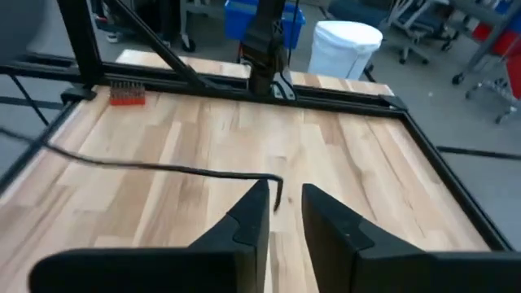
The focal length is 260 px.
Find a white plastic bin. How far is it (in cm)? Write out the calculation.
Location: (346, 40)
Endpoints: (313, 44), (371, 54)
Span in the image = √((371 − 313)² + (54 − 44)²) = 59 px
Actual span ≈ 37.3 cm
Distance from the camera = focal length × actual span ÷ span in the image = 260 × 37.3 ÷ 59 = 164.4 cm
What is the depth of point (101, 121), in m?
0.482
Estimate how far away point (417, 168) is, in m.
0.536
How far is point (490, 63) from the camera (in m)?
2.820
